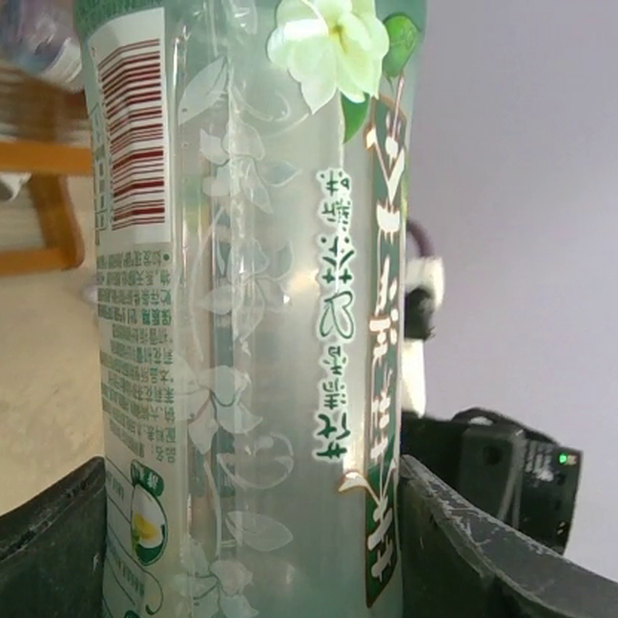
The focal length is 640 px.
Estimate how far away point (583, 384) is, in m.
0.71
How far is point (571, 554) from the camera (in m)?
0.75
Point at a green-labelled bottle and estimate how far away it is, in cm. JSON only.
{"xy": [245, 372], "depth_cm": 10.2}
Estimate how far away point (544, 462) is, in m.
0.33
